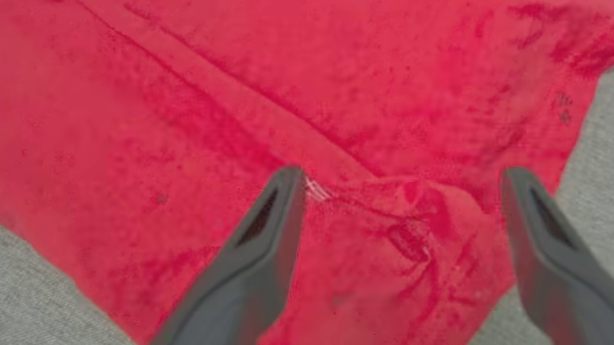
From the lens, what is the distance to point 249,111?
189mm

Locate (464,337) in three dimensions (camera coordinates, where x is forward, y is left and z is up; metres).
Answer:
(0.165, -0.054, -0.057)

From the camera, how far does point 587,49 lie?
18.7 cm

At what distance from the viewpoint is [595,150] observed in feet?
0.60

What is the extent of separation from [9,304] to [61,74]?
8.5 centimetres

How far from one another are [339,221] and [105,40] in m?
0.12

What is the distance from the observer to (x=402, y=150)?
18.5 centimetres

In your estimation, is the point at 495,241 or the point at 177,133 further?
the point at 177,133

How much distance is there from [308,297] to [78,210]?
3.43 inches

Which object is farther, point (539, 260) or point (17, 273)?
point (17, 273)

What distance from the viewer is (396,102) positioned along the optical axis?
19.2 centimetres

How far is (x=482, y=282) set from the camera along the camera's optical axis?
0.17 m

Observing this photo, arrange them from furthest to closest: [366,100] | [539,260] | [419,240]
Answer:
[366,100] > [419,240] > [539,260]

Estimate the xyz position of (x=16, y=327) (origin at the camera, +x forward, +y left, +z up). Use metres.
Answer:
(0.185, 0.097, -0.052)

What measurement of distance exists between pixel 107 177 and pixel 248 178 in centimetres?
5.0

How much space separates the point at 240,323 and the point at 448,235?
0.11 m

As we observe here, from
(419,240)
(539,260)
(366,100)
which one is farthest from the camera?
(366,100)

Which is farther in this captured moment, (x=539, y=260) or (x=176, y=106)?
(x=176, y=106)

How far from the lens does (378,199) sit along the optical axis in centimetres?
17.3

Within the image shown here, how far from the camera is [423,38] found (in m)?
0.20

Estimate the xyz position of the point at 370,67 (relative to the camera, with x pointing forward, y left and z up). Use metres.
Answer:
(0.198, -0.026, 0.043)

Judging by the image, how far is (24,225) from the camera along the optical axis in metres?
0.19

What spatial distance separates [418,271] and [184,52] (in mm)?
122
